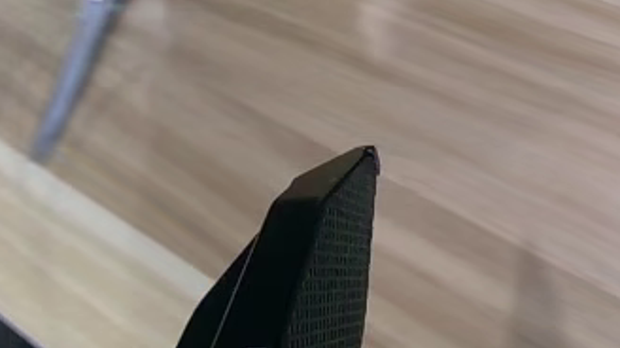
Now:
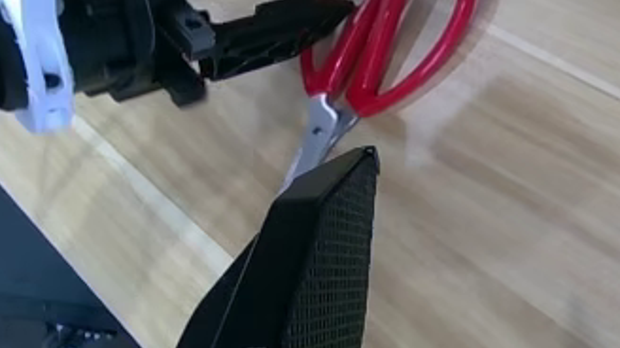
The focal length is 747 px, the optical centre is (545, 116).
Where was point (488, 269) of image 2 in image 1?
[283, 110]
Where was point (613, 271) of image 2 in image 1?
[402, 92]
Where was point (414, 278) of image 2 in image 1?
[212, 132]
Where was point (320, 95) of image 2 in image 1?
out of view
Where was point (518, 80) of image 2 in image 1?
out of view
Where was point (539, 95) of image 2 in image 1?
out of view
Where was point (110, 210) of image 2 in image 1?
out of view
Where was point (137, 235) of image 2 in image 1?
out of view
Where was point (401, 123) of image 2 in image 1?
out of view
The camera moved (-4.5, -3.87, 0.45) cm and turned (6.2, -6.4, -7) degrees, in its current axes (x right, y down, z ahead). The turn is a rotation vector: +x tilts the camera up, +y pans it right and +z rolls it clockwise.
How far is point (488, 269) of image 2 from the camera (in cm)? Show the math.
Match in image 1: (283, 110)
Lens distortion: small
Corrected for the turn = (283, 110) rotated by (-6.2, 6.4, 7) degrees = (371, 164)
Disparity in x = 371 - 488 = -117 px
Pixels from centre = 371 - 545 = -174 px
Depth = (focal length · move right - pixels from centre · move ahead) / disparity = (747 · (-4.5) - (-174) · 0.45) / (-117) = (-3361.5 - (-78.3)) / (-117) = -3283.2 / (-117) = 28.1 cm
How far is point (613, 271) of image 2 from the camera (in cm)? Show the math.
Match in image 1: (402, 92)
Lens distortion: small
Corrected for the turn = (402, 92) rotated by (-6.2, 6.4, 7) degrees = (486, 161)
Disparity in x = 486 - 613 = -127 px
Pixels from centre = 486 - 545 = -59 px
Depth = (focal length · move right - pixels from centre · move ahead) / disparity = (747 · (-4.5) - (-59) · 0.45) / (-127) = (-3361.5 - (-26.55)) / (-127) = -3334.95 / (-127) = 26.3 cm
